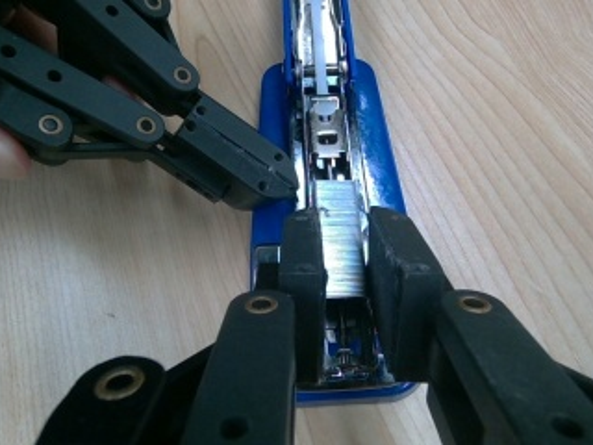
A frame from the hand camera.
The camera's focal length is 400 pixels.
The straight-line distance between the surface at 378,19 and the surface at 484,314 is 17 centimeters.
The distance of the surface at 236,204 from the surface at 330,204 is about 5 centimeters.
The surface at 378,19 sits 19 centimeters from the camera.
